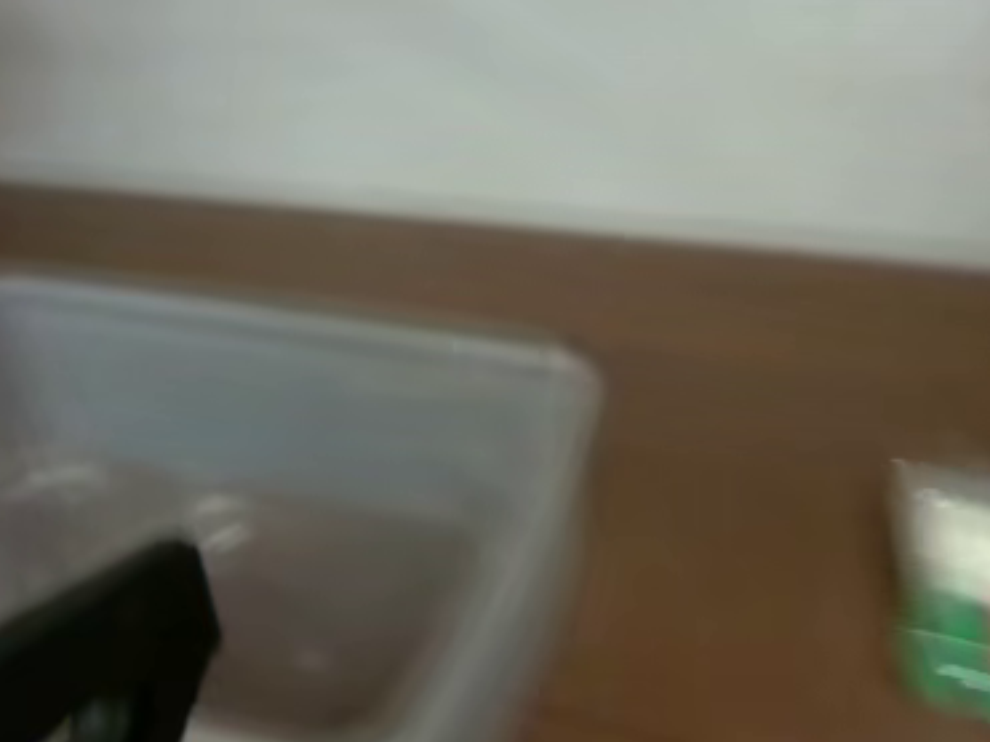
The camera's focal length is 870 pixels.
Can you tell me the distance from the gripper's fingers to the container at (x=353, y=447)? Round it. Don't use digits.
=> Thirty-four centimetres.
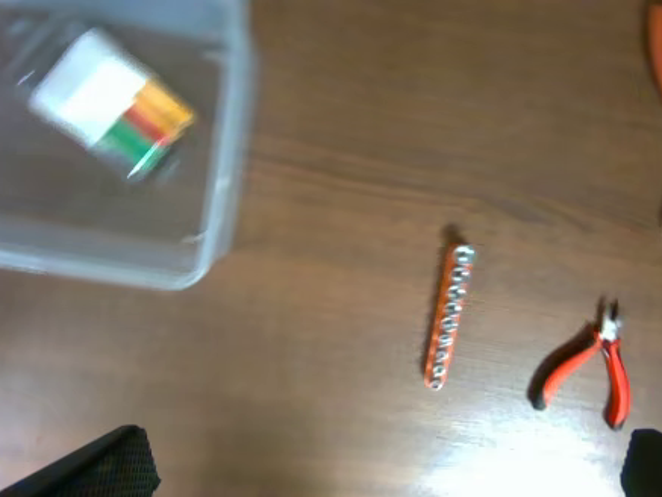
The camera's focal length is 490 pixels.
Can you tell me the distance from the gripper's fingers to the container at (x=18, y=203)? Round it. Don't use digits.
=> Forty-two centimetres.
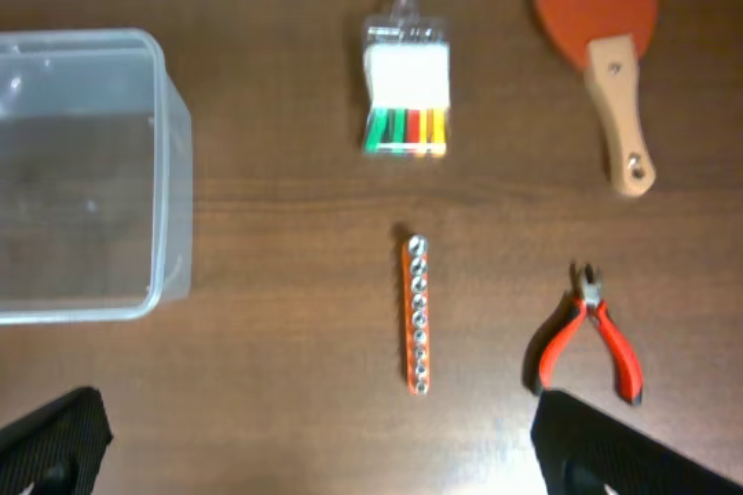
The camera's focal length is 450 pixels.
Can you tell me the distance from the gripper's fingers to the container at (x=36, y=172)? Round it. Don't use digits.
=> Thirty-nine centimetres.
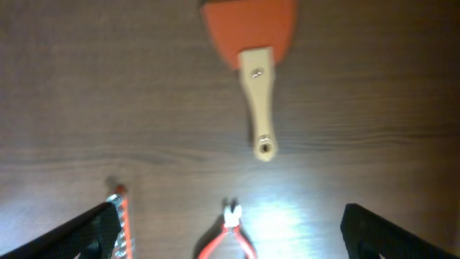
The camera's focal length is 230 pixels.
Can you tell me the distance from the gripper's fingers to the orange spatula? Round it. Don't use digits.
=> Twenty-two centimetres.
